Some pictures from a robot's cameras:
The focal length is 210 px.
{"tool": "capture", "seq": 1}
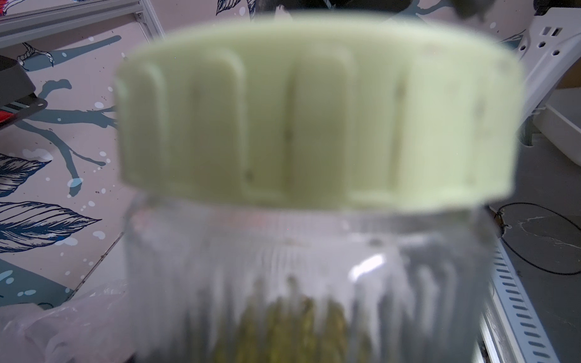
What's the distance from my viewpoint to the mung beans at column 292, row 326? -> About 0.122 metres.
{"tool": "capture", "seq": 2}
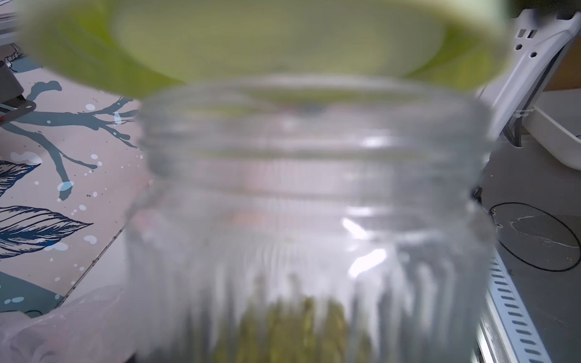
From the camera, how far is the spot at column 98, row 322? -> The camera is 0.173 metres from the spot at column 98, row 322.
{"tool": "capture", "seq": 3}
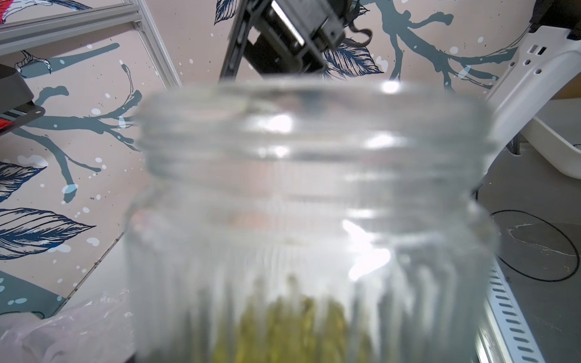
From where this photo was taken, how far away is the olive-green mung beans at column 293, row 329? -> 0.117 metres or so.
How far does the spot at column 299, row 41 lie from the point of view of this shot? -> The depth is 0.130 metres.
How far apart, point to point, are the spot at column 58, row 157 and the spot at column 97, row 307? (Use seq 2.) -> Looks like 0.485 metres.
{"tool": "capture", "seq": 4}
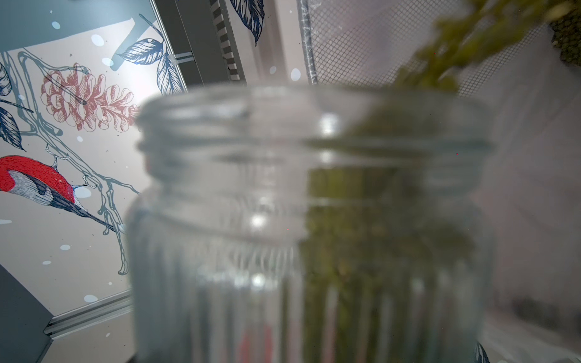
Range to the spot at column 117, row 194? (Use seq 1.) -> Around 0.589 metres.
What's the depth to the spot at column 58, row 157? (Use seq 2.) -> Somewhere near 0.472 metres.
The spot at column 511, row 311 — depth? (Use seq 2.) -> I'd say 0.333 metres.
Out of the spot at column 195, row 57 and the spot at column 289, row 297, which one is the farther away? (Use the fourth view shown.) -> The spot at column 195, row 57 is farther.
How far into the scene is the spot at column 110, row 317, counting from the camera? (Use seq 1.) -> Maybe 0.177 metres.
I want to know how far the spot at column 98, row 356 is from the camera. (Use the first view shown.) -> About 0.149 metres.
